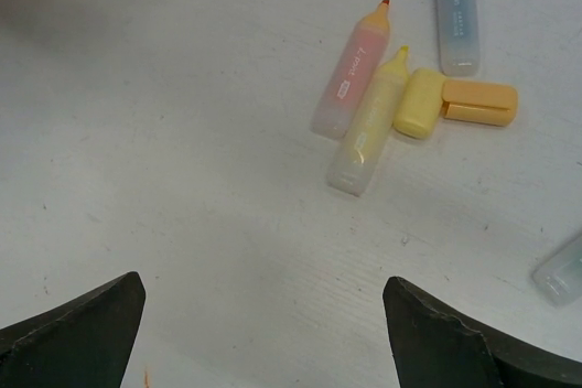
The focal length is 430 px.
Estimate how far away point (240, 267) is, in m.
0.262
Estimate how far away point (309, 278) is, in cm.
25.5
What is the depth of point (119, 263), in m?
0.272
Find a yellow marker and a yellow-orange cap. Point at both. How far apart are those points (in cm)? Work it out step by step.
Yellow marker: at (354, 163), depth ≈ 25.8 cm
Yellow-orange cap: at (484, 103), depth ≈ 25.2 cm
Offset in the image plane ≈ 8.3 cm
Depth offset = 25.8 − 25.2 = 0.6 cm
Straight-line distance = √(offset in the image plane² + depth offset²) = √(8.3² + 0.6²) = 8.3 cm
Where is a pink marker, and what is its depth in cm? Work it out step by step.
Pixel: (362, 55)
Edges: (339, 60), (371, 75)
Apparent span = √((371 − 339)² + (75 − 60)²) = 35 px
Actual span ≈ 2.3 cm
Distance = focal length × actual span / apparent span = 430 × 2.3 / 35 = 28.3 cm
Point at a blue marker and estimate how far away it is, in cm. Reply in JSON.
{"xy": [457, 17], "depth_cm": 27.1}
